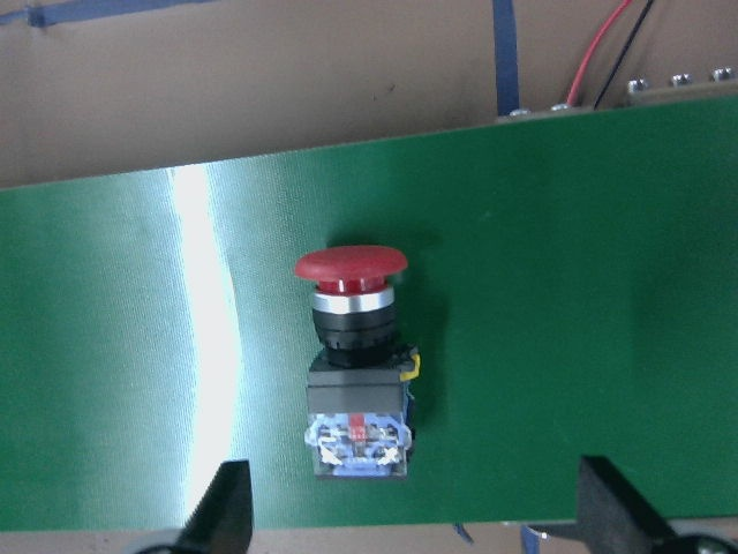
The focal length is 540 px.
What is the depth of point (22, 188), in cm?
21.8
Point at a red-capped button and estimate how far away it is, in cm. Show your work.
Pixel: (344, 270)
Edges: (295, 272), (406, 267)
Span in the image = √((406 - 295)² + (272 - 267)²) = 111 px
Physical span ≈ 3.8 cm
Distance = focal length × physical span / span in the image = 540 × 3.8 / 111 = 18.5 cm
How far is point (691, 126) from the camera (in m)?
0.184
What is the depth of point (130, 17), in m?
0.273
